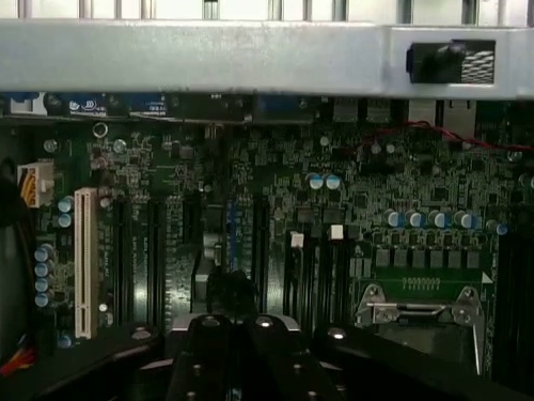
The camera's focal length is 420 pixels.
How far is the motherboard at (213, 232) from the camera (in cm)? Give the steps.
Physical span: about 27.4 cm
Edges: (38, 229), (504, 239)
Span in pixels = sqrt((504 - 38)^2 + (239 - 229)^2) = 466 px
Depth = focal length * physical span / span in pixels = 420 * 27.4 / 466 = 24.7 cm
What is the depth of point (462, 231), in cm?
24.3
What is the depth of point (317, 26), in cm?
9.4
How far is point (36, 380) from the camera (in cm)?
8.1
